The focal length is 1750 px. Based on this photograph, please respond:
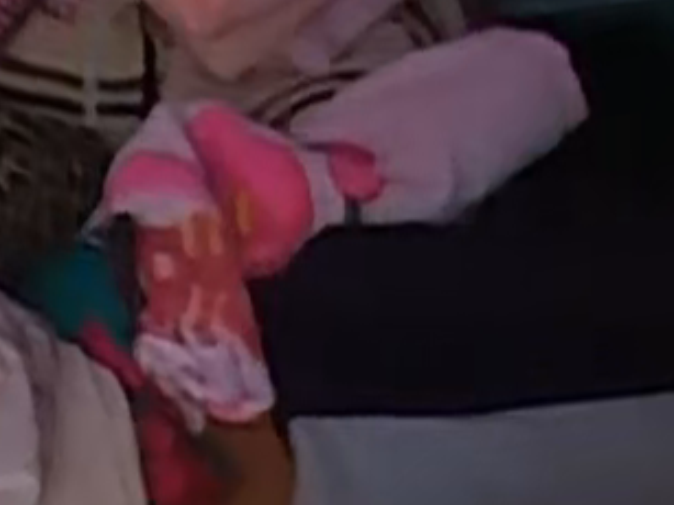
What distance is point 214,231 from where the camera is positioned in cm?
70.9

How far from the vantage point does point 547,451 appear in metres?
0.676

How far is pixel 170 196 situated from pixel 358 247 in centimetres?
8.1

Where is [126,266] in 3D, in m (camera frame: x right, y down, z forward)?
(-0.086, 0.006, 0.710)

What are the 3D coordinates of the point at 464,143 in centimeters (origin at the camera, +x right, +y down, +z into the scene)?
(5.5, -4.7, 78.8)

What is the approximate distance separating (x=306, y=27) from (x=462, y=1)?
25.0 cm

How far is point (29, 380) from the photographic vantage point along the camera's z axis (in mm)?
605

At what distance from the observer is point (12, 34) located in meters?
0.788

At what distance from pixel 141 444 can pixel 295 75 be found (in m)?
0.219

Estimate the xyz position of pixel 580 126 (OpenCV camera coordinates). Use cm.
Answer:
(10.9, -5.7, 81.9)

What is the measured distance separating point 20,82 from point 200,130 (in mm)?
119

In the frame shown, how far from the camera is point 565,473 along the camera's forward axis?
68.2 centimetres

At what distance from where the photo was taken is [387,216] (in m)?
0.753

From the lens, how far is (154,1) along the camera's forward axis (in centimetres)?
77.8

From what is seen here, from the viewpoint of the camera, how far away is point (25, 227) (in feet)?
2.346

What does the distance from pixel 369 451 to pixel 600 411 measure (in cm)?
8.9

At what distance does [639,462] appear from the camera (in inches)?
27.31
